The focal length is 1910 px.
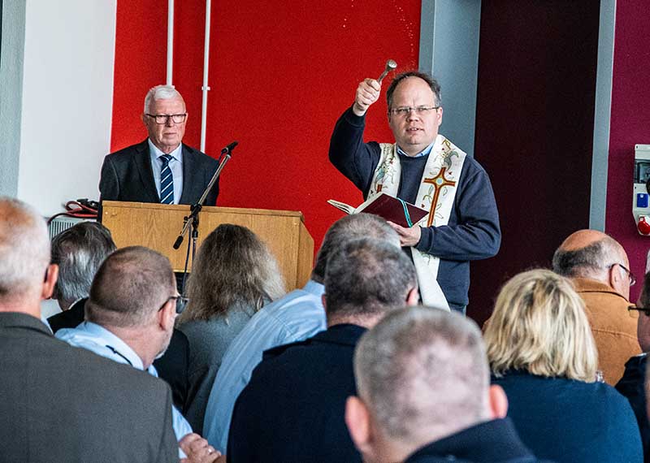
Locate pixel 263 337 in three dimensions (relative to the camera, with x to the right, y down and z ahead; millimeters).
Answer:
(-169, 291, 5240)

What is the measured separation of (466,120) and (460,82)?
237 mm

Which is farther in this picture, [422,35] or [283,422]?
[422,35]

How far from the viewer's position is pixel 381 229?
18.2 feet

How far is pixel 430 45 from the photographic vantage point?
1103cm

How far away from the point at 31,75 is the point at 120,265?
5.65m

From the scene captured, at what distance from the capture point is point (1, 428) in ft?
12.4

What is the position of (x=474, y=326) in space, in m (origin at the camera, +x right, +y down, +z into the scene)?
(0.19, 0.12, 2.41)

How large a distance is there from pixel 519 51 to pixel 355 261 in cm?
766

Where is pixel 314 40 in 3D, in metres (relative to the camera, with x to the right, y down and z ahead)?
(-0.06, -1.18, 11.80)

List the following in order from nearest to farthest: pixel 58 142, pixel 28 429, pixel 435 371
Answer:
pixel 435 371, pixel 28 429, pixel 58 142

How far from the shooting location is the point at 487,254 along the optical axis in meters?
7.61

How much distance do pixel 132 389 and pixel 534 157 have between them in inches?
299

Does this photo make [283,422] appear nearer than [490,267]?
Yes

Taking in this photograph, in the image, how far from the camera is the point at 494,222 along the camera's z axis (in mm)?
7724

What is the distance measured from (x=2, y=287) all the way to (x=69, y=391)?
0.98ft

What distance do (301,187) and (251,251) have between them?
18.2ft

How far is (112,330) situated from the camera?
4.64 metres

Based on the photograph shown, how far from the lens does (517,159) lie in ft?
37.5

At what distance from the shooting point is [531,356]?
437 cm

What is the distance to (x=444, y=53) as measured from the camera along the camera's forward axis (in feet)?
36.8

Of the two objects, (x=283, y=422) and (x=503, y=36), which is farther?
(x=503, y=36)

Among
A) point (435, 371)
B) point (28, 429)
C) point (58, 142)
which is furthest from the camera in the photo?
point (58, 142)
